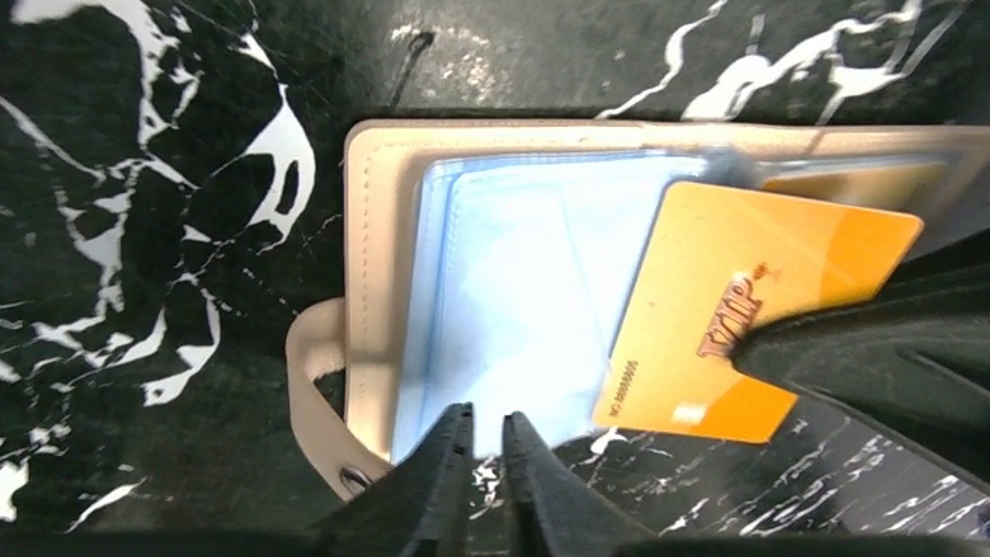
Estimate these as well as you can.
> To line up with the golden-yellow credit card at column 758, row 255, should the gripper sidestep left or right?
right
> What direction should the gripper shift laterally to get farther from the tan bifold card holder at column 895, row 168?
left
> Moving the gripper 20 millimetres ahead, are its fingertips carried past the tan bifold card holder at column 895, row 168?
No.
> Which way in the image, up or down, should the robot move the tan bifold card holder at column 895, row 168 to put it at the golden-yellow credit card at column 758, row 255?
down
